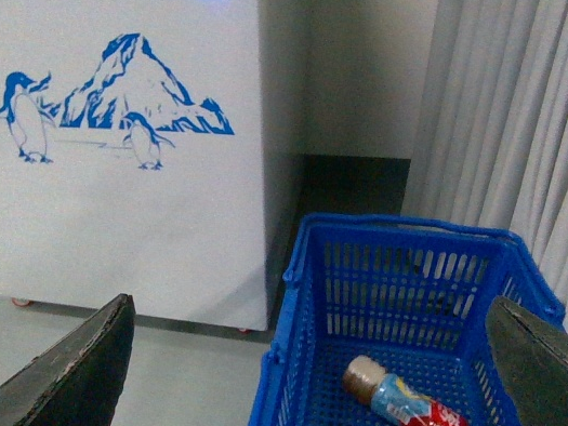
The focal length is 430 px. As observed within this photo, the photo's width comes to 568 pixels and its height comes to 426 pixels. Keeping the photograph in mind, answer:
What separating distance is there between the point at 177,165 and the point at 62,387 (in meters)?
0.534

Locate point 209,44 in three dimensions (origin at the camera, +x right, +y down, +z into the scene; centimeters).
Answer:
(-8.8, -19.8, 50.4)

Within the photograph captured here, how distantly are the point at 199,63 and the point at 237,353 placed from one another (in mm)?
512

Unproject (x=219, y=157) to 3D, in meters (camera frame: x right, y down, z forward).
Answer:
(-0.088, -0.075, 0.580)

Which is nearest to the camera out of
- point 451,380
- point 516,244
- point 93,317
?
point 93,317

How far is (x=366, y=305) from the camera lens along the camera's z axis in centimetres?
70.8

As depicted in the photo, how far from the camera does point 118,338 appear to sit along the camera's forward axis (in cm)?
9.0

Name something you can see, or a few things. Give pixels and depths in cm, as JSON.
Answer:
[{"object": "bottle", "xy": [414, 410], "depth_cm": 58.4}]

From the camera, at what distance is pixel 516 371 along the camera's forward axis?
9.1 cm

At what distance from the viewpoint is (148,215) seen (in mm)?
624

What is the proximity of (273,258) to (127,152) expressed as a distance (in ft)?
1.022

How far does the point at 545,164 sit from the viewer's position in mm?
526

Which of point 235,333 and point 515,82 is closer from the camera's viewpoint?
point 515,82

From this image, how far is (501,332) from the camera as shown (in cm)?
9.7

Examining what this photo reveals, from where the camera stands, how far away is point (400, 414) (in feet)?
1.940

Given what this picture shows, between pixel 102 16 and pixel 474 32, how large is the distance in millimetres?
555

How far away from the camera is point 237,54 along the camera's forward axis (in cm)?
51.0

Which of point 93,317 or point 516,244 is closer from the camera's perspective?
point 93,317
